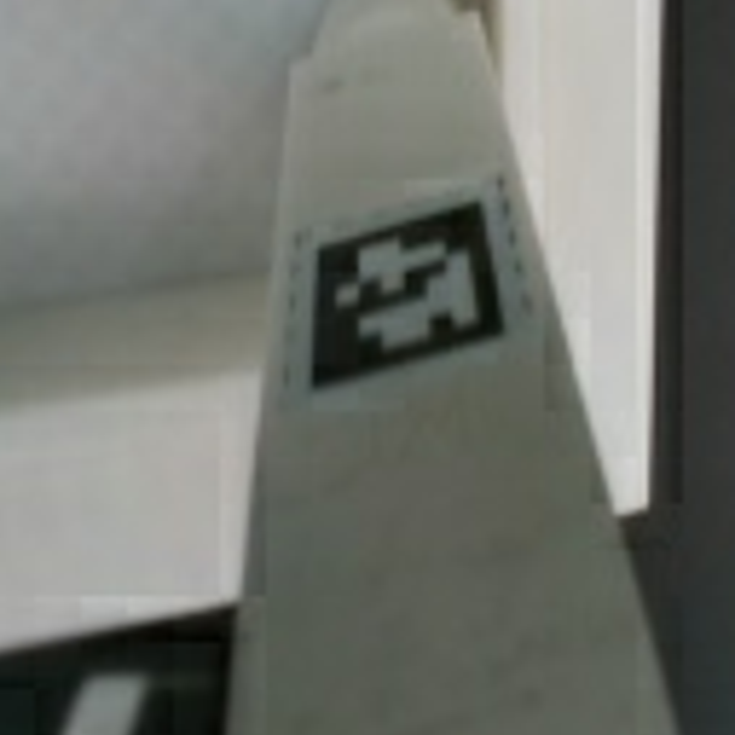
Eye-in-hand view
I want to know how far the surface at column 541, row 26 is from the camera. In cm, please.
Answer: Approximately 15.3 cm.
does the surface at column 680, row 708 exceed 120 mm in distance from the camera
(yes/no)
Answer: Yes.
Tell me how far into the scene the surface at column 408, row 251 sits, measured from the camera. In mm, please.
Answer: Approximately 108 mm.
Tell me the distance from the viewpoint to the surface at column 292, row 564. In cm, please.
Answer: Approximately 8.0 cm.
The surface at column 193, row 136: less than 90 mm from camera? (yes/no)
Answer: No.
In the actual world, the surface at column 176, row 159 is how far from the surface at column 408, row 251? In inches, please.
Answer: Approximately 3.5 in.
